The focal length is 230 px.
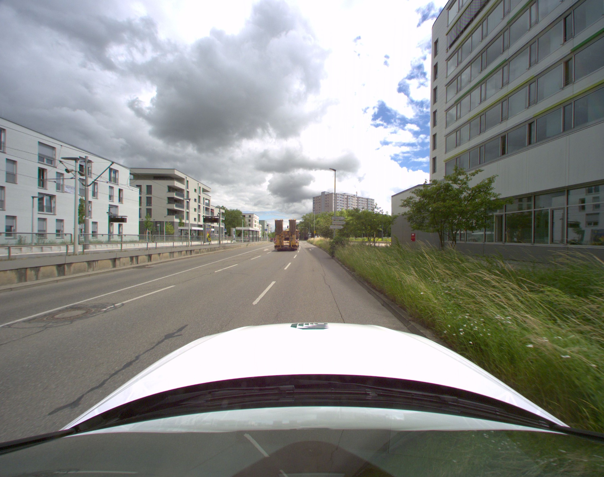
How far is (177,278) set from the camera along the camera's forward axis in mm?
8922

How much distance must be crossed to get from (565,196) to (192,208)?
71795mm

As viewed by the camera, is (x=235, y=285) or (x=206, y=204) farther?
(x=206, y=204)

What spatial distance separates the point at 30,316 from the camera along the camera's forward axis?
4.60 meters

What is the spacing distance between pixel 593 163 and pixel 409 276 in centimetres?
1115

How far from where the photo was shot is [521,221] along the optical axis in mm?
14885

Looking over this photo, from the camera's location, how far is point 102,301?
5676 millimetres

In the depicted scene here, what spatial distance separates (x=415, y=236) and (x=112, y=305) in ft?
69.9

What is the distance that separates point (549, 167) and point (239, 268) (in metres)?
15.6

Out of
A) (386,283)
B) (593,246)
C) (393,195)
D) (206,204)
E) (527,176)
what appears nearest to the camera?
(386,283)

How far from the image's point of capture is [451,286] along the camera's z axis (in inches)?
142

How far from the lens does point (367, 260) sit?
8111 millimetres

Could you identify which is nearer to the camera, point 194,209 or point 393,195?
point 393,195

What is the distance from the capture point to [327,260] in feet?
50.2

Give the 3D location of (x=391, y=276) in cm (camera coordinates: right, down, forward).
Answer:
(188, 86, 497)

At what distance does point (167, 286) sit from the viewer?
290 inches

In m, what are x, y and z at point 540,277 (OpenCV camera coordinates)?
(4.49, 0.76, 4.33)

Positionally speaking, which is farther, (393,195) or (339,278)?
(393,195)

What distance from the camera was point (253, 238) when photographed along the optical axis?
45.2 m

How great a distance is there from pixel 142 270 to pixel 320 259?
34.0ft

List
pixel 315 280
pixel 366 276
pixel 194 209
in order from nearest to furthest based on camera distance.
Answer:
pixel 366 276
pixel 315 280
pixel 194 209

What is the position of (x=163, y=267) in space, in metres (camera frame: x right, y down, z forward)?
(-7.82, 1.65, 12.39)

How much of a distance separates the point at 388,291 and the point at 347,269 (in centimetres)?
505
